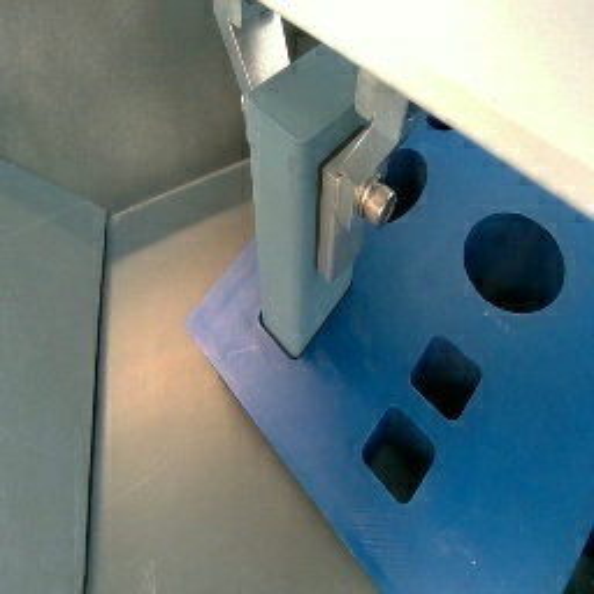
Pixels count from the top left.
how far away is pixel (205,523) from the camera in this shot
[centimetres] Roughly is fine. 20 centimeters.
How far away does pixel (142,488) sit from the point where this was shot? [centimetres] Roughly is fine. 21 centimeters.
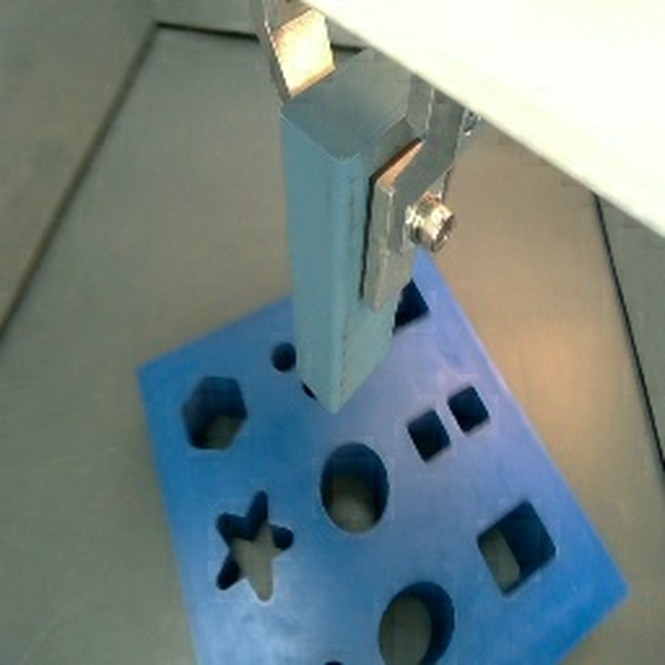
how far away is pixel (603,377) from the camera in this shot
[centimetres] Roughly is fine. 35 centimeters.
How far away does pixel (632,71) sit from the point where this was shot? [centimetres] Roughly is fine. 6 centimeters.
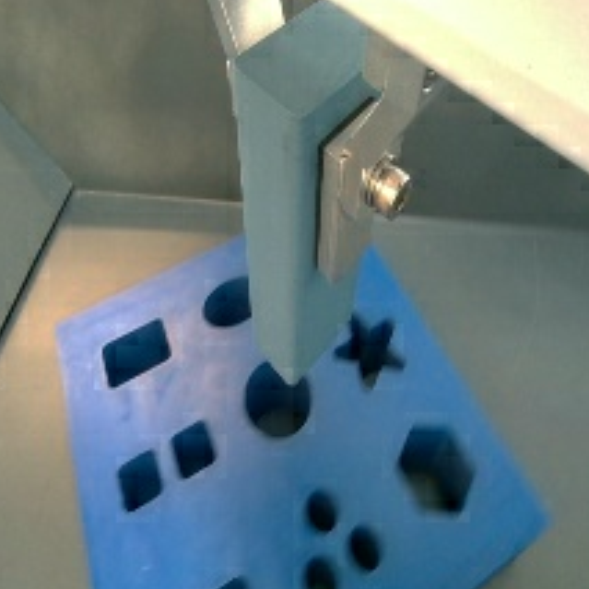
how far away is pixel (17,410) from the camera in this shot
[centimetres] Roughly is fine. 32 centimeters.
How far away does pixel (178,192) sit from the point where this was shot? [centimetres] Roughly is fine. 43 centimeters.
